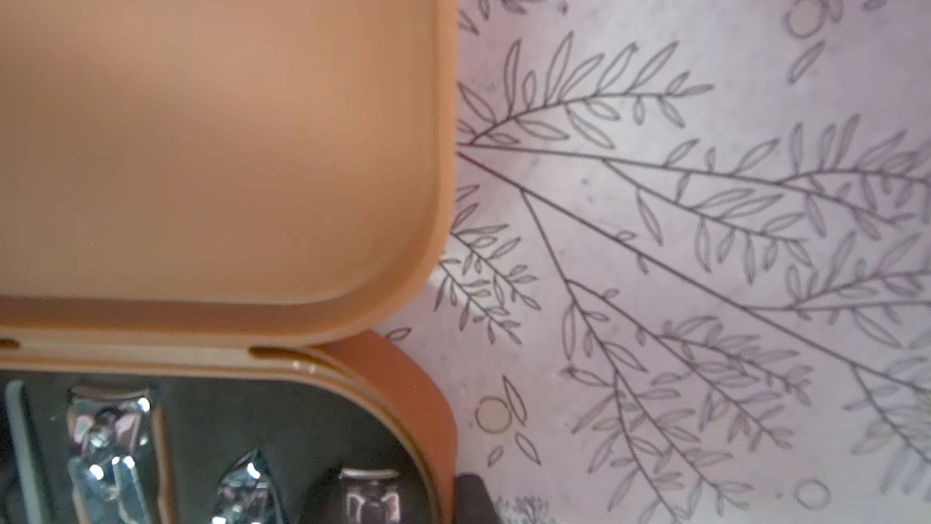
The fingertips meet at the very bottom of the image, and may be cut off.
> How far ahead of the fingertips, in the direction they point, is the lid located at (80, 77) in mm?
17mm
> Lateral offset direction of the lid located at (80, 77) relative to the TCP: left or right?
left
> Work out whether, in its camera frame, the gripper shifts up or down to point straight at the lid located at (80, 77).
up
